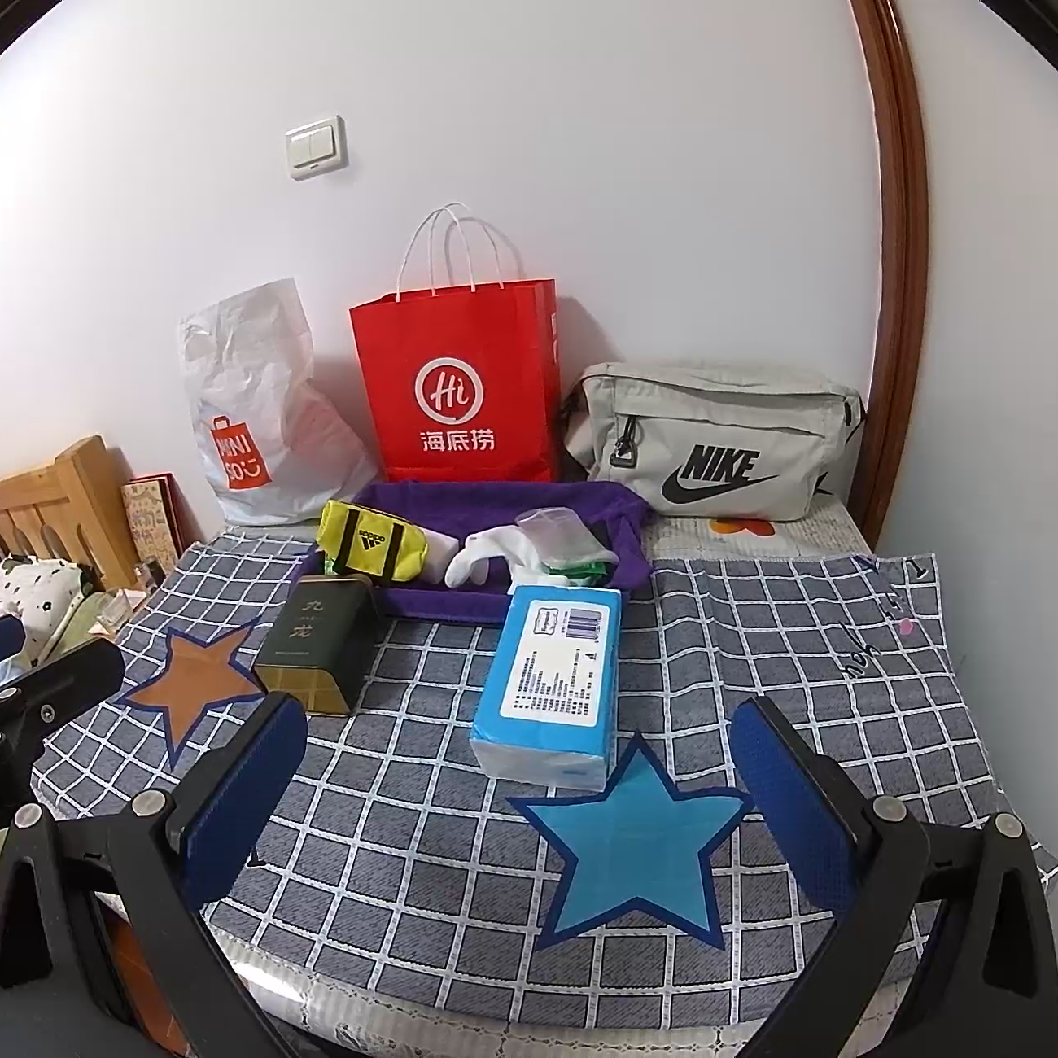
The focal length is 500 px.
Q: distance the purple cloth tray at pixel (429, 607) and the yellow pouch at pixel (372, 544)
A: Approx. 8.4 cm
Q: In this image, is the blue tissue pack at pixel (551, 684) narrower than 20 cm?
A: Yep
Q: If I drew a straight line from the blue tissue pack at pixel (551, 684) to the dark green tin at pixel (319, 644), how long would it be?
A: Approx. 18.8 cm
